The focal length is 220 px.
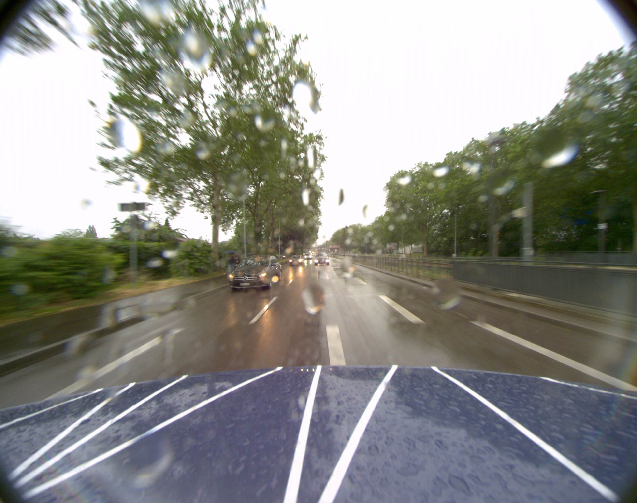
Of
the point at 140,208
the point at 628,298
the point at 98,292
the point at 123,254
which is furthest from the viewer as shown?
the point at 123,254

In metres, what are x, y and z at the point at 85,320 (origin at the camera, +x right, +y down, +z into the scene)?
(-5.92, 1.67, 5.65)

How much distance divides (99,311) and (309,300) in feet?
20.6

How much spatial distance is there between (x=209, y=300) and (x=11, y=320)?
4508 millimetres

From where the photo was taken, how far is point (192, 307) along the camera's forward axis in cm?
746

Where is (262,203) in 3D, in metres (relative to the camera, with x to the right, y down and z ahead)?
(-9.59, -8.34, 37.37)

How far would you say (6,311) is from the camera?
202 inches

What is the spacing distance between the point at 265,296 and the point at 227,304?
5.43ft

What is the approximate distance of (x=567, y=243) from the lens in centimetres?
3275

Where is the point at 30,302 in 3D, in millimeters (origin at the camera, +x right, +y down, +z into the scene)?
(-7126, 1201, 5513)

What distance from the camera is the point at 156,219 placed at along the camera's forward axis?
33066 millimetres

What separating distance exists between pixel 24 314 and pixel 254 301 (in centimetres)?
553

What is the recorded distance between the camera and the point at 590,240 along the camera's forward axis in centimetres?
2946

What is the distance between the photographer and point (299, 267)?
26169 mm

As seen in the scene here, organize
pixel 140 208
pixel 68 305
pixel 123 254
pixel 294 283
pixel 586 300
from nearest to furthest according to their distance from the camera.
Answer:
pixel 586 300, pixel 68 305, pixel 140 208, pixel 294 283, pixel 123 254

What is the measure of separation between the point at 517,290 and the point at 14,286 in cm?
1236

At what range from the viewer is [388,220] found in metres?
69.1

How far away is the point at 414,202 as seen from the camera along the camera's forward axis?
4571 cm

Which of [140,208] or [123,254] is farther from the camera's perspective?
[123,254]

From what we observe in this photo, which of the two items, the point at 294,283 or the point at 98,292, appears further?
the point at 294,283

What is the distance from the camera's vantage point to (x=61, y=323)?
212 inches

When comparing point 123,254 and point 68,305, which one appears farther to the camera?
point 123,254

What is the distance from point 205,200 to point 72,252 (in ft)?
67.7
